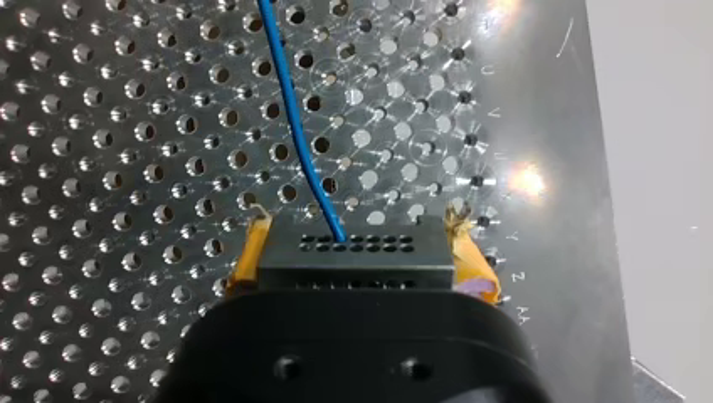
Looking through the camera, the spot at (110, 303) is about 25.5 cm away.
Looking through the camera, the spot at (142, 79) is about 24.2 cm away.
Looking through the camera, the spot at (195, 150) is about 24.6 cm away.
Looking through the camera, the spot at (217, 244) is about 25.8 cm away.
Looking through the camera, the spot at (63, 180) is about 24.6 cm away.
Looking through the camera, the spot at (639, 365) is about 27.2 cm away.
